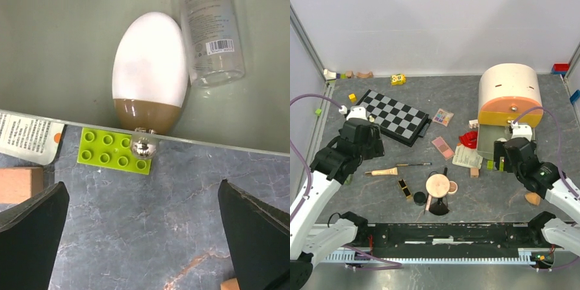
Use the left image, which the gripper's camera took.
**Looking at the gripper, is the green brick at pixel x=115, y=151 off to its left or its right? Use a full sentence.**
Compared with the jaws, the green brick at pixel x=115, y=151 is off to the left.

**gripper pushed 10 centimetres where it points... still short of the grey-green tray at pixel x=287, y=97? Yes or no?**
no

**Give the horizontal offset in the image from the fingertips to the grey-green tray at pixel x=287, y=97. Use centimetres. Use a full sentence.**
Measured sideways from the fingers, the position of the grey-green tray at pixel x=287, y=97 is 10.0 centimetres right.

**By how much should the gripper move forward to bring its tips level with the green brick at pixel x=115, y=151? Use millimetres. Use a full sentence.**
Ignoring sideways offset, the green brick at pixel x=115, y=151 is ahead of the fingertips along the gripper's axis by 76 millimetres.

